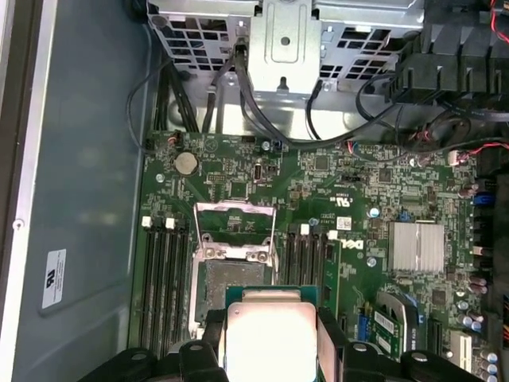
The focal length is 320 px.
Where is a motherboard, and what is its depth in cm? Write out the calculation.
Location: (242, 211)
Opposite edges: (136, 241), (473, 260)
Span in the image = sqrt((473 - 136)^2 + (260 - 241)^2) = 338 px
Real span ≈ 30.1 cm
Distance = focal length * real span / span in the image = 320 * 30.1 / 338 = 28.5 cm
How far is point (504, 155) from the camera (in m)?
0.257
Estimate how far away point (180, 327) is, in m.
0.276
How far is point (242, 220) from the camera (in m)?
0.284
